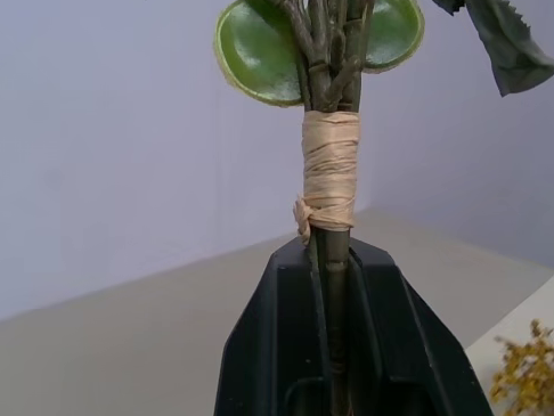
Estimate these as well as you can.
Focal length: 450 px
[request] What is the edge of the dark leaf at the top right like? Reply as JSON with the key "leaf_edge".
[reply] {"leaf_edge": "jagged"}
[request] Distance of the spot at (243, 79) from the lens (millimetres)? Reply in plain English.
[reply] 91 millimeters from the camera.
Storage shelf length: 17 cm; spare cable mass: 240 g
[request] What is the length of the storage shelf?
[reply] 17 cm
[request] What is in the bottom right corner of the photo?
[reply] a cluster of small yellow flowers
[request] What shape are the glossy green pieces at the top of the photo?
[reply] rounded, like shallow cups
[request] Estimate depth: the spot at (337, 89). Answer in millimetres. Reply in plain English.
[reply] Close to 87 millimeters.
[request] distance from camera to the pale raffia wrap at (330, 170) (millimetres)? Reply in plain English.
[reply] Maybe 88 millimeters.
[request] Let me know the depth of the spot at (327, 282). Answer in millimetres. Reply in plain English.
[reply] It's 86 millimeters away.
